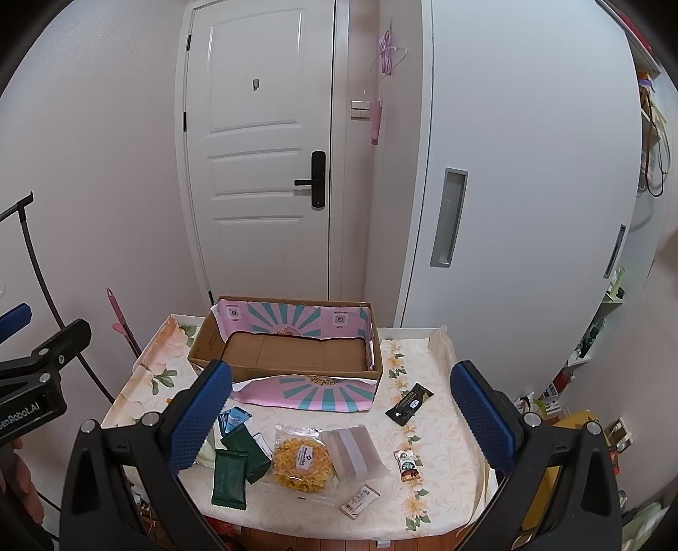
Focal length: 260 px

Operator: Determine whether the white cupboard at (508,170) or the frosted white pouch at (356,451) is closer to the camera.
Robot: frosted white pouch
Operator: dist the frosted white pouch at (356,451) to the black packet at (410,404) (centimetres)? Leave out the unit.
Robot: 15
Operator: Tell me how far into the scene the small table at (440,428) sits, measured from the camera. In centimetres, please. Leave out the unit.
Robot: 38
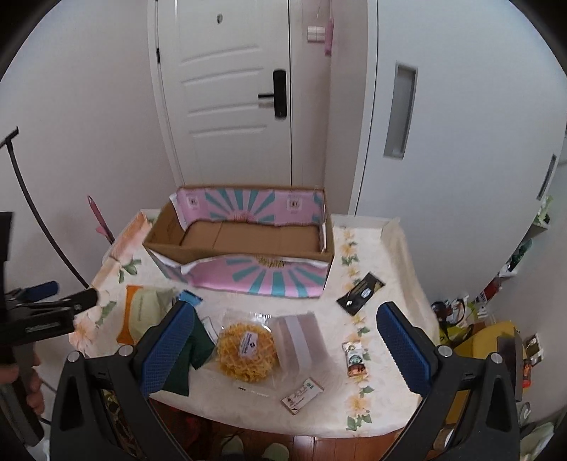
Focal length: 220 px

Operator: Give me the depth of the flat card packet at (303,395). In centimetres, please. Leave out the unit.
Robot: 24
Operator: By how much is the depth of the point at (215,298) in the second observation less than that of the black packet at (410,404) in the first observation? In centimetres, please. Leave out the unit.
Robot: 6
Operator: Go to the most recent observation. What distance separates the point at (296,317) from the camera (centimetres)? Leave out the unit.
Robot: 30
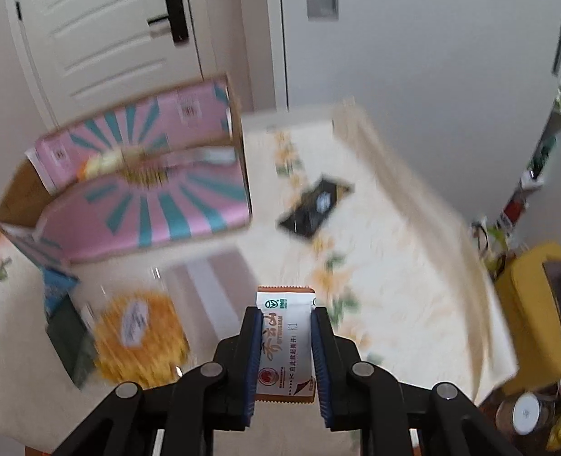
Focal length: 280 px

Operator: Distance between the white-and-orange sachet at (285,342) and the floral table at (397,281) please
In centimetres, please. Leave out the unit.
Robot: 16
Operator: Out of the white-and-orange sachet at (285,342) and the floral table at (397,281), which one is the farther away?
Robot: floral table
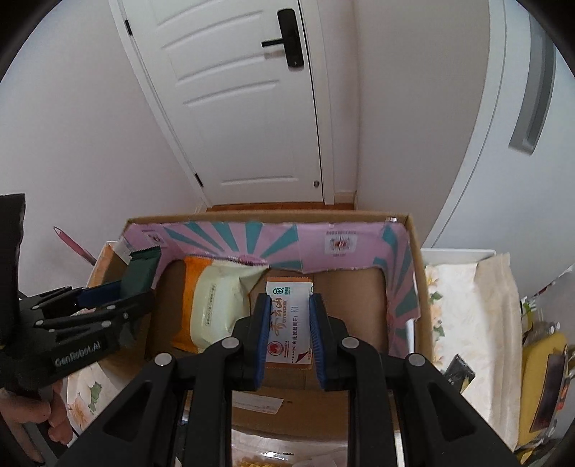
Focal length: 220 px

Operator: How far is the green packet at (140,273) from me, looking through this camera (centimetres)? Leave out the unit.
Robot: 16
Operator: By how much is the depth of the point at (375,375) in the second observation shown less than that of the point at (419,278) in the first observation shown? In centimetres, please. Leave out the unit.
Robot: 27
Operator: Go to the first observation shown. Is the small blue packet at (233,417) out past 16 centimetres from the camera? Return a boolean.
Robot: true
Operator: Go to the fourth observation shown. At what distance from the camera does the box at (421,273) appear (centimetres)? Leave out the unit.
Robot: 14
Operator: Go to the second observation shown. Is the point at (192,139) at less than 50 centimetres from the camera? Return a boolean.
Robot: false
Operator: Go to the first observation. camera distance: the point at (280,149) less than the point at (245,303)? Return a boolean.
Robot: false
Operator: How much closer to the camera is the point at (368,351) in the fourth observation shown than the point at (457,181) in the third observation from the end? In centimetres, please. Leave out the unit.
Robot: 31
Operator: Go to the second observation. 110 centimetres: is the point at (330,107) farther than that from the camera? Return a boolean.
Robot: false
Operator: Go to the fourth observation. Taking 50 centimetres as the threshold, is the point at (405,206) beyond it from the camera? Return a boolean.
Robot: false
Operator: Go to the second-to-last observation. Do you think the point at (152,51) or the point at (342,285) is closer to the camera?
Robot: point at (342,285)
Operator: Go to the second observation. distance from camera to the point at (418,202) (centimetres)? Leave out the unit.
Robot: 44
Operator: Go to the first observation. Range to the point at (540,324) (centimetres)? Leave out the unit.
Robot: 60
